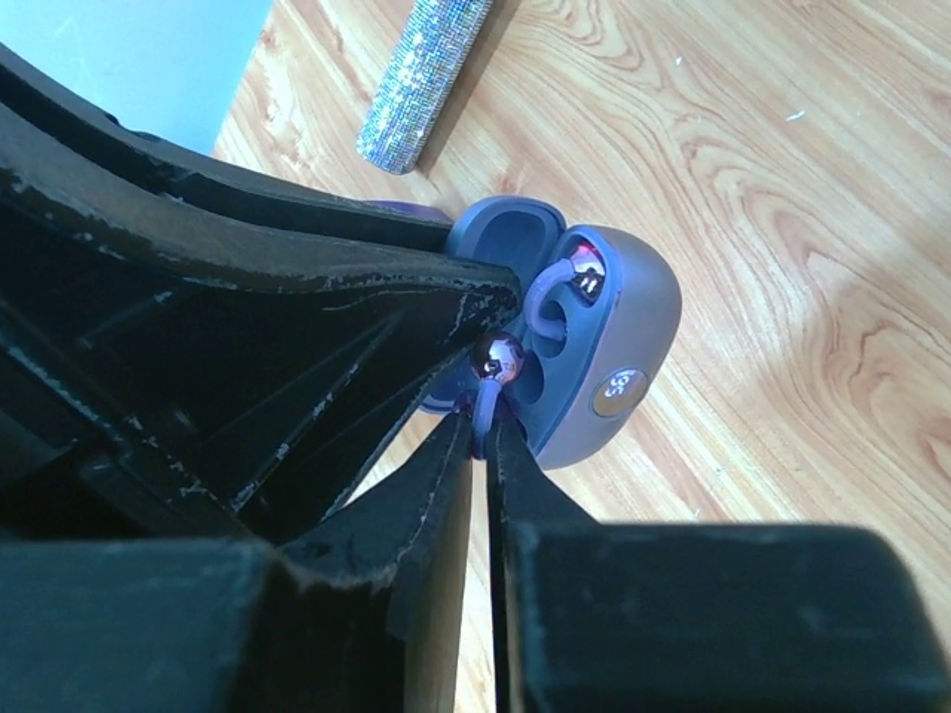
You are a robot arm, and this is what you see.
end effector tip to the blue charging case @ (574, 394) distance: 1.0 inches
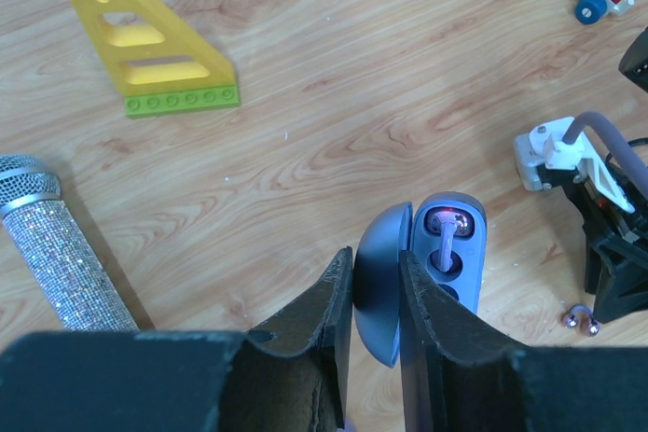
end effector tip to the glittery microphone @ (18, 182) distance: 12.0 inches
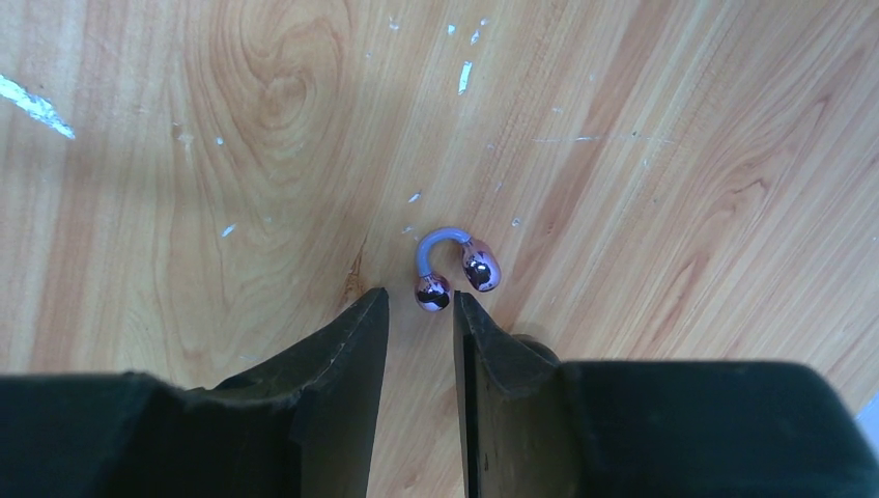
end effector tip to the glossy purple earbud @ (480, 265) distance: 1.0 inches
